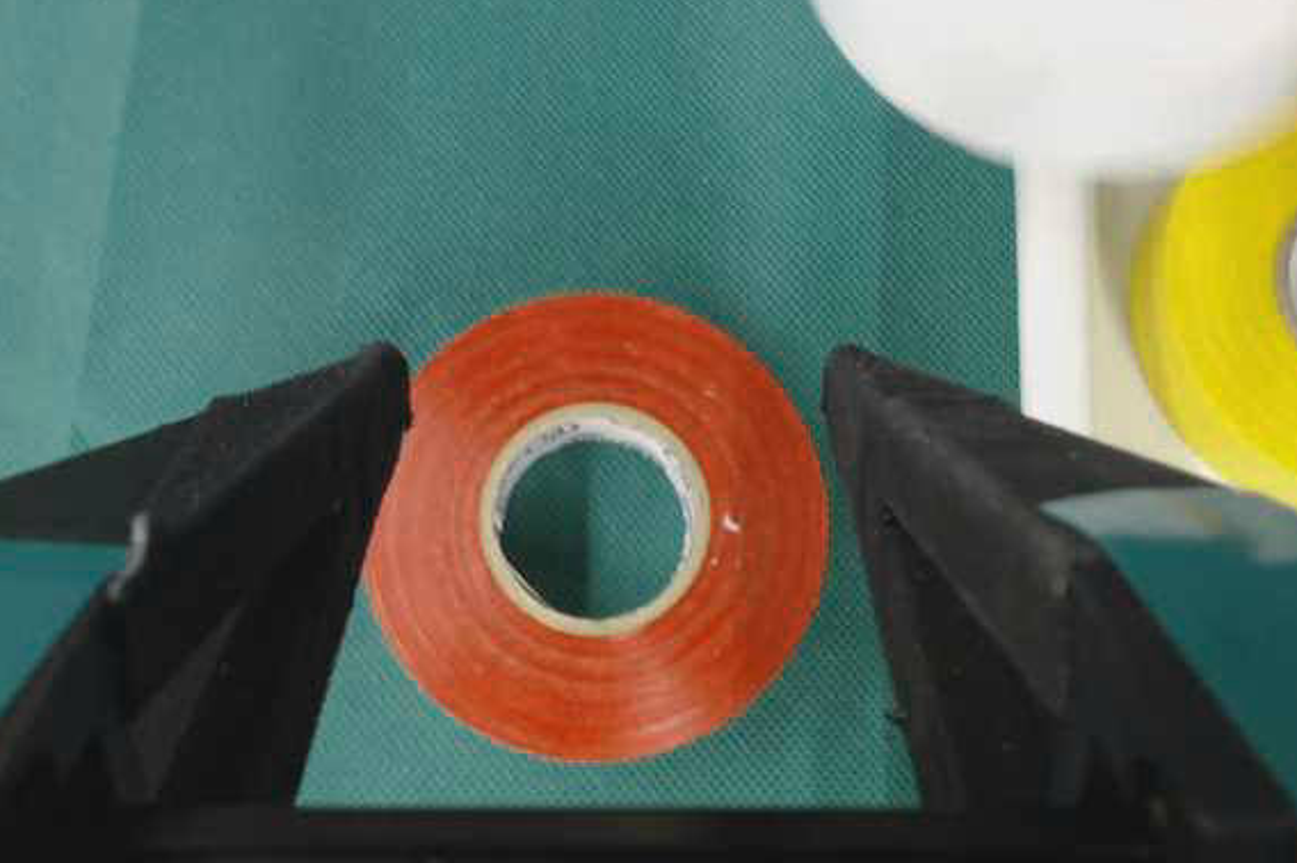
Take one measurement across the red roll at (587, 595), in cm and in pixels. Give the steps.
Actual span: about 7.4 cm
Edge pixels: (546, 754), (665, 304)
Span in the image = sqrt((665 - 546)^2 + (754 - 304)^2) = 465 px
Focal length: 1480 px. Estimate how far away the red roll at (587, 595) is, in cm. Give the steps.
Depth = focal length * actual span / span in the image = 1480 * 7.4 / 465 = 23.6 cm
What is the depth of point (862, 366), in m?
0.141
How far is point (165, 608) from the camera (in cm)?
9.5
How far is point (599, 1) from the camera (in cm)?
27.9
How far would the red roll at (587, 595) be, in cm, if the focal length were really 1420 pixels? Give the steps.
Depth = focal length * actual span / span in the image = 1420 * 7.4 / 465 = 22.6 cm
